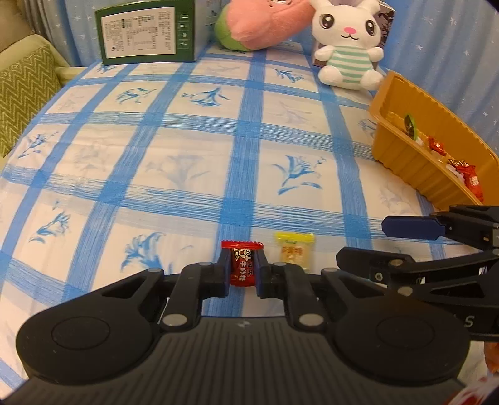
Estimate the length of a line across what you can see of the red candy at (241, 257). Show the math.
Real size: about 3.0 cm
Opposite edges: (240, 286), (242, 241)
Size in the image = sqrt((242 - 240)^2 + (286 - 241)^2) = 45 px
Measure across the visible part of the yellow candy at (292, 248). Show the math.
Real size: about 2.6 cm
Opposite edges: (278, 245), (310, 252)
Size in the image = sqrt((310 - 278)^2 + (252 - 245)^2) = 33 px
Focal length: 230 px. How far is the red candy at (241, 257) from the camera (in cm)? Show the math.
Distance from the camera = focal length * real size / size in the image = 230 * 3.0 / 45 = 15.3 cm
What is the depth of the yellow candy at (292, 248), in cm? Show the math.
Distance from the camera = focal length * real size / size in the image = 230 * 2.6 / 33 = 18.1 cm
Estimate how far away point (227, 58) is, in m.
0.382
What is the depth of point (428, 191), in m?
0.221
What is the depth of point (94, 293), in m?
0.065
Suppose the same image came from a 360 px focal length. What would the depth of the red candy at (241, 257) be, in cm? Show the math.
Distance from the camera = focal length * real size / size in the image = 360 * 3.0 / 45 = 24.0 cm
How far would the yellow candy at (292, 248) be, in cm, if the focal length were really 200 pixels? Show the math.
Distance from the camera = focal length * real size / size in the image = 200 * 2.6 / 33 = 15.8 cm
